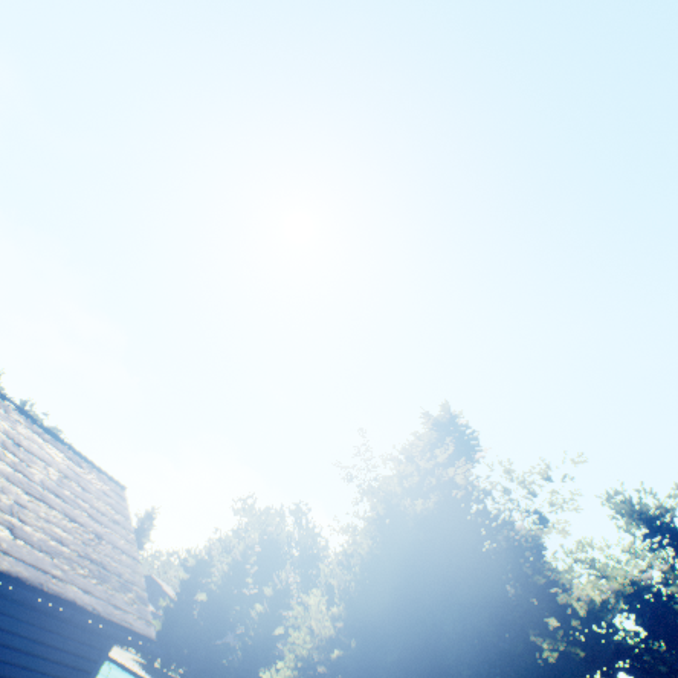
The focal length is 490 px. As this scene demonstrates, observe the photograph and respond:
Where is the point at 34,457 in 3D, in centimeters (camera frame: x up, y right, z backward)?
(-203, -519, -773)

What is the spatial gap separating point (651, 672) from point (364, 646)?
1002 inches

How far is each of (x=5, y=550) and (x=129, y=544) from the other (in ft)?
10.8

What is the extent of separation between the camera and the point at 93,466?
9.49m

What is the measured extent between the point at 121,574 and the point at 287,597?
126 feet

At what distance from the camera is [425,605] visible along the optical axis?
27.7m

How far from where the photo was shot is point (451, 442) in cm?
3649

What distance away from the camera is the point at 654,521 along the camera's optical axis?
134ft

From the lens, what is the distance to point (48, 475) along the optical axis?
7747mm

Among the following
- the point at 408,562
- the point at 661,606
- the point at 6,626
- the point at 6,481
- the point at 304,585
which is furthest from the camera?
the point at 304,585

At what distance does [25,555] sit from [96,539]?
194 centimetres

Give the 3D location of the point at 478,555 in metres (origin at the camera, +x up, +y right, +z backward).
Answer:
(-12.11, 7.67, -26.68)

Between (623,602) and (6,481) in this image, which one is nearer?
(6,481)

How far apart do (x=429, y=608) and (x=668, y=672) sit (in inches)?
840

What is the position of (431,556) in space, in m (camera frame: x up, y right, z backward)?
(-12.04, 4.99, -26.12)

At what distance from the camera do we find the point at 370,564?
98.2 feet

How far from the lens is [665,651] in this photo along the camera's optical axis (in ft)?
131

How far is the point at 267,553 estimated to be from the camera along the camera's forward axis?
6295 centimetres

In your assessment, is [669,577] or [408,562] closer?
[408,562]

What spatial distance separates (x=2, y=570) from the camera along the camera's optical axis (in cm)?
545

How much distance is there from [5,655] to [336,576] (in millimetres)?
25567

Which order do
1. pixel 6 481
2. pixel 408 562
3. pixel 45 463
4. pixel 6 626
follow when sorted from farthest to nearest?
pixel 408 562, pixel 45 463, pixel 6 481, pixel 6 626
